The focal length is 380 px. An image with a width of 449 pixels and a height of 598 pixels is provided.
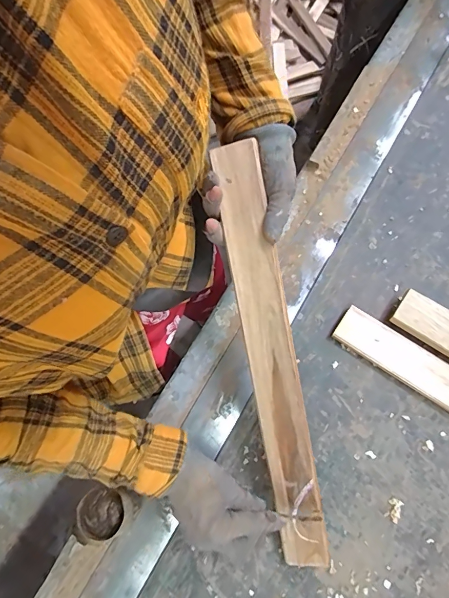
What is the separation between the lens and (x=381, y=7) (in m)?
0.839

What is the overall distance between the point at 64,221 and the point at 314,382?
0.409m

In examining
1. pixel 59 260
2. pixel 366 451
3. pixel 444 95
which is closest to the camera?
pixel 59 260

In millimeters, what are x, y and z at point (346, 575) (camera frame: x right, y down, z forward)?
(140, 318, 433)

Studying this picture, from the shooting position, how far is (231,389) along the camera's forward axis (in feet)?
1.629

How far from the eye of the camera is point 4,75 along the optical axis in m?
0.141

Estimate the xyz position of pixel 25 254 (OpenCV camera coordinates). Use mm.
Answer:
(-89, -20, 168)

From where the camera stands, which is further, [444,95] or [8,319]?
[444,95]

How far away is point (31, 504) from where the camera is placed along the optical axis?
113.7cm

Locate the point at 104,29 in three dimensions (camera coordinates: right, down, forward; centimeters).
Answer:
(-4.9, -11.0, 15.5)

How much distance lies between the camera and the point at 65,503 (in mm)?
1118

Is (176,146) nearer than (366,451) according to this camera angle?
Yes

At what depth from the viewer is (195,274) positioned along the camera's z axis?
1.442 ft

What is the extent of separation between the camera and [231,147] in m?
0.376

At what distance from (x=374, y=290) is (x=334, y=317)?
0.072m

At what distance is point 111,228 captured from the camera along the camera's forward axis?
18.6 centimetres

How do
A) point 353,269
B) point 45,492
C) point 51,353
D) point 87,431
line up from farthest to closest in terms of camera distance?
1. point 45,492
2. point 353,269
3. point 87,431
4. point 51,353

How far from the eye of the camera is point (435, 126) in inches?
24.05

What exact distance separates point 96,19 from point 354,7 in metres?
1.036

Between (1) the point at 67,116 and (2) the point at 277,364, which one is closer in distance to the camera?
(1) the point at 67,116

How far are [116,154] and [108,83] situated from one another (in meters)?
0.028

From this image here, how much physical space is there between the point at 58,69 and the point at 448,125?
2.172 ft

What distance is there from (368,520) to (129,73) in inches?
19.93
